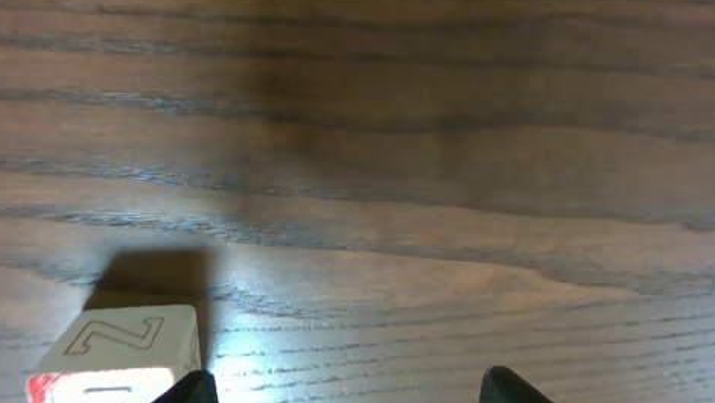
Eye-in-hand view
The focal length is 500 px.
(1) Distance of the spot at pixel (x=5, y=203) from the lens, in centimeters? Roughly is fine.
Solution: 12
(2) I'm wondering how far the spot at pixel (x=5, y=203) is from the spot at pixel (x=5, y=274). I need it in centimeters. Roughly is fine.
Solution: 2
(3) So how far is the spot at pixel (x=431, y=187) from the spot at pixel (x=499, y=57), in centimeters? Roughly is fine.
Solution: 4
(4) Can you tell how far the spot at pixel (x=5, y=274) is from the camera, in centimeters? Roughly is fine.
Solution: 12
